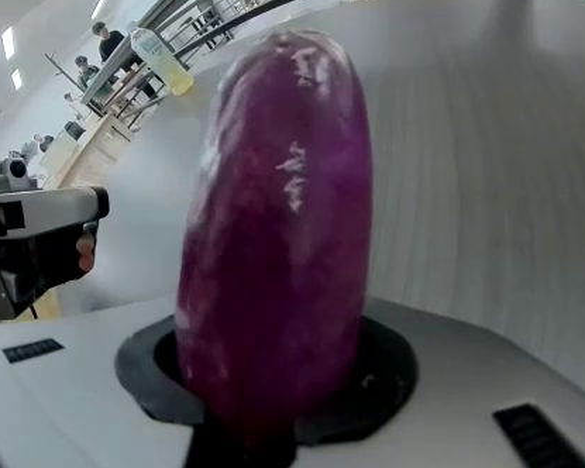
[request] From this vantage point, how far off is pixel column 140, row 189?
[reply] Approximately 28.0 centimetres.
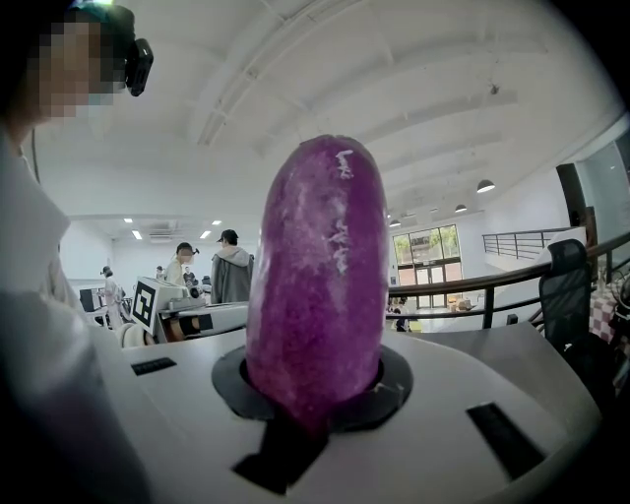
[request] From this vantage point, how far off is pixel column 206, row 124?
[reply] Approximately 158.9 centimetres.
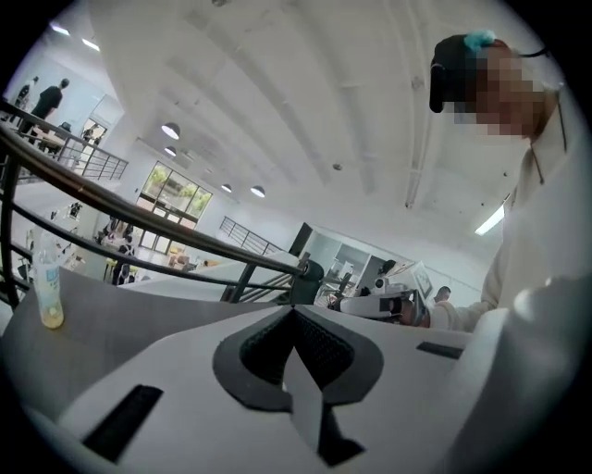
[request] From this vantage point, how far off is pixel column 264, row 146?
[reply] Approximately 366.9 centimetres.
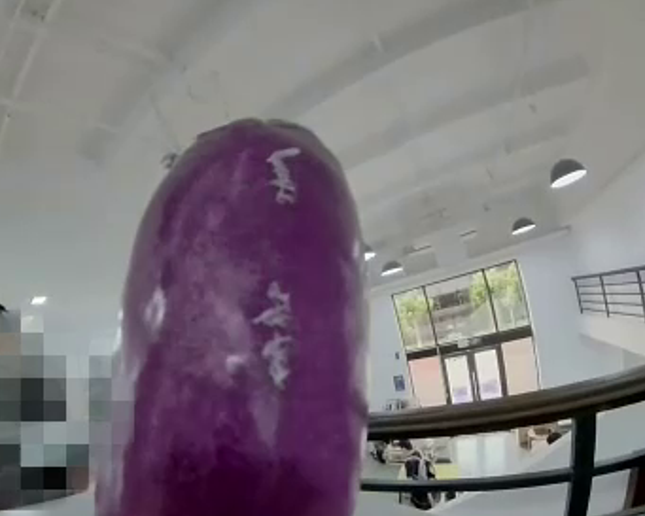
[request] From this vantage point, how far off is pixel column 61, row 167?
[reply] Approximately 210.5 centimetres.
